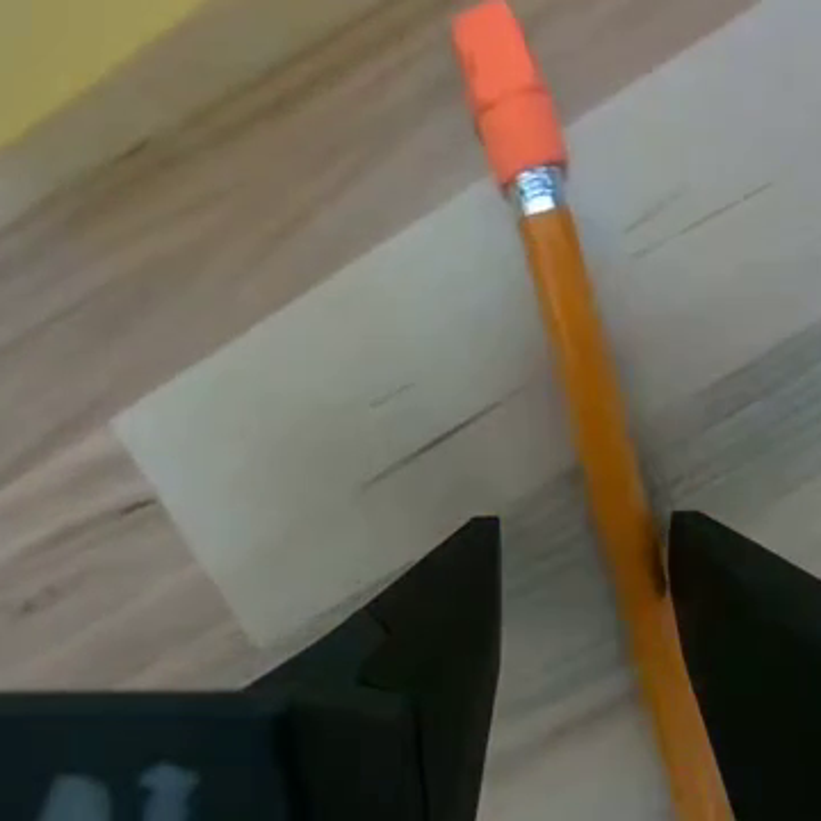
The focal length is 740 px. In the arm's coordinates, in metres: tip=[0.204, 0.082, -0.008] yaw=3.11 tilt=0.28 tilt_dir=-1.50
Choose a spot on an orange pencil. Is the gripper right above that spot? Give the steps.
Orange pencil: at (518, 126)
Spot straight below the gripper: (580, 540)
Gap right in the image: about -0.009 m
Gap up in the image: about 0.060 m
Image right, in the arm's axes = (cos(yaw), sin(yaw)) = (cos(3.11), sin(3.11)) = (-1.000, 0.032)
Image up, in the arm's axes = (-sin(yaw), cos(yaw)) = (-0.032, -1.000)
Move = gap right * image right + gap up * image up = -0.009 * (-1.000, 0.032) + 0.060 * (-0.032, -1.000) = (0.007, -0.060) m
New position = tip + move = (0.204, 0.082) + (0.007, -0.060) = (0.211, 0.022) m
Length of the move = sqrt(0.007^2 + (-0.060)^2) = 0.060 m
Lined up (within 0.02 m)? 0.060 >= 0.02, so no
